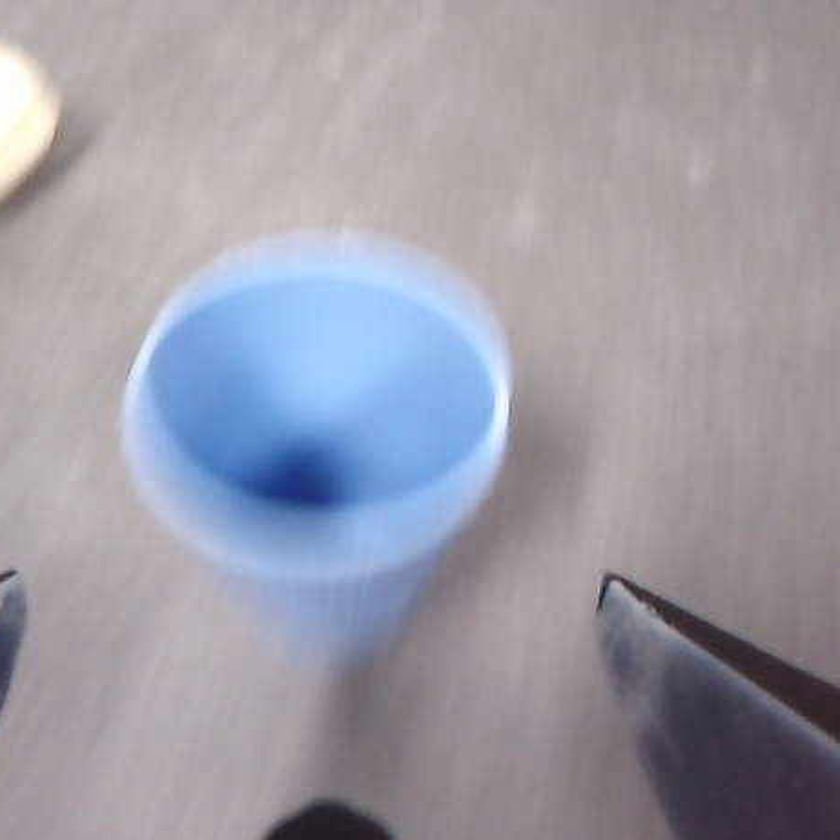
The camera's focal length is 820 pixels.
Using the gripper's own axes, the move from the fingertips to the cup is 0 inches to the right, 0 inches up and 4 inches forward.
